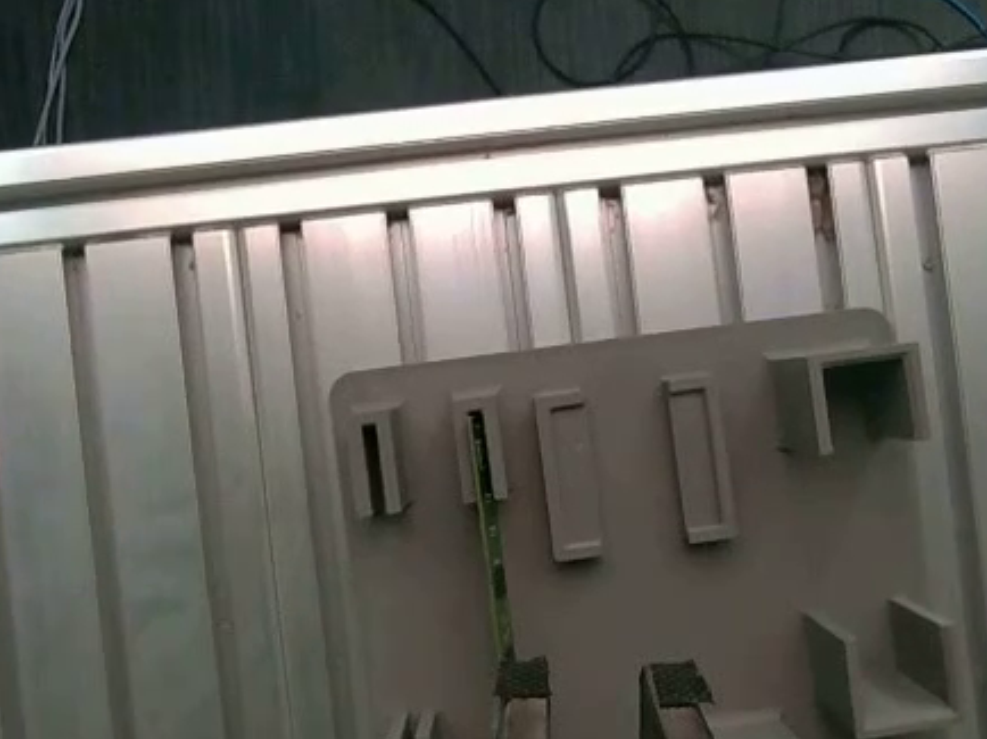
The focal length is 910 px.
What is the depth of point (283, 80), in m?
1.16
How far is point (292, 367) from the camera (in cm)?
33.2
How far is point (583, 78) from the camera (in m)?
1.18
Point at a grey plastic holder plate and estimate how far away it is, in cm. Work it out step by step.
Position in the image: (667, 535)
Edges: (364, 646), (921, 576)
Span in the image = √((921 - 364)² + (646 - 576)²) = 561 px
True span ≈ 20.5 cm
Depth = focal length · true span / span in the image = 910 · 20.5 / 561 = 33.3 cm
